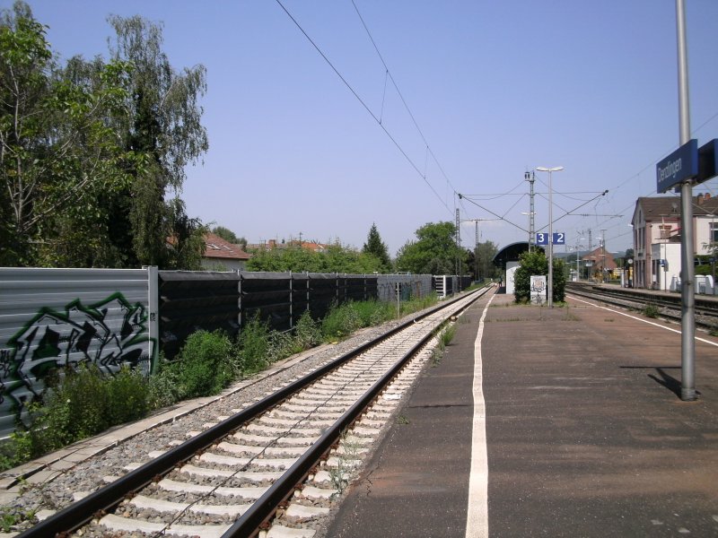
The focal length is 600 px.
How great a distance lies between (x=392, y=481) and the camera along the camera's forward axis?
218 inches

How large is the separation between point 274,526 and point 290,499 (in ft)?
1.87

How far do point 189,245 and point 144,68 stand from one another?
33.1 ft

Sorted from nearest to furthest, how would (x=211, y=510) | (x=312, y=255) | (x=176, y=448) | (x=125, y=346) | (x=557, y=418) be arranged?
1. (x=211, y=510)
2. (x=176, y=448)
3. (x=557, y=418)
4. (x=125, y=346)
5. (x=312, y=255)

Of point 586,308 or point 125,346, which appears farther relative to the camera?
point 586,308

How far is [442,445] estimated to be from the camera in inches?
264

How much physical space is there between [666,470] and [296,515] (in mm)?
3457

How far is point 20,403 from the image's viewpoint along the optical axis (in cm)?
701

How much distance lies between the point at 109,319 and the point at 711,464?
7.80 metres

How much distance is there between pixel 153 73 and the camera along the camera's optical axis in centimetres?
3350

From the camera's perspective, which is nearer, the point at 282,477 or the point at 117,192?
the point at 282,477

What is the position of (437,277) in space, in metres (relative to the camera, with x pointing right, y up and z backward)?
(8.08, -0.88, -61.56)

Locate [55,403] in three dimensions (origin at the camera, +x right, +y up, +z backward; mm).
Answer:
(-3705, -1636, -7297)

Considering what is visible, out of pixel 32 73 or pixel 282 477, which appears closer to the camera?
pixel 282 477

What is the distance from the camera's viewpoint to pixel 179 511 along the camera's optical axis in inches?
193

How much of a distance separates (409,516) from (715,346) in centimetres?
1359

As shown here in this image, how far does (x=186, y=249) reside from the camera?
1315 inches

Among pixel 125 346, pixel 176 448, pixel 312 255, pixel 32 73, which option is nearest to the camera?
pixel 176 448

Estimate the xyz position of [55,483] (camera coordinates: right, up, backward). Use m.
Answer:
(-2.87, -2.03, -5.66)

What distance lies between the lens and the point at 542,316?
2638cm

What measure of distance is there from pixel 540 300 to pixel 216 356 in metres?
28.7

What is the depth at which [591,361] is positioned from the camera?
488 inches

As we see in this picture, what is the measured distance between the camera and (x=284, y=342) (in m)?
15.9
